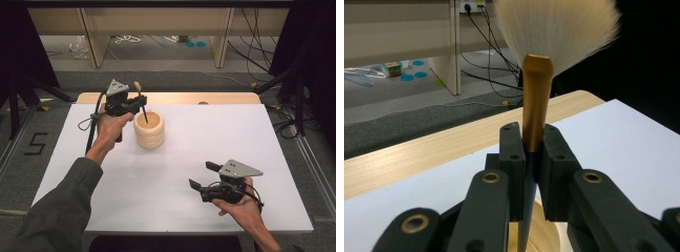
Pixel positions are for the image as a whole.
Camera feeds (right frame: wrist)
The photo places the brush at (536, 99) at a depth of 3.4 inches.
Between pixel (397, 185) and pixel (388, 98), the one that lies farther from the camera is pixel (388, 98).
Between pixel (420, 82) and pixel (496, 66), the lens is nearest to pixel (420, 82).
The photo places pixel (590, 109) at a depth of 20.2 inches.
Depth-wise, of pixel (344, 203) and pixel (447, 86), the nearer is pixel (344, 203).
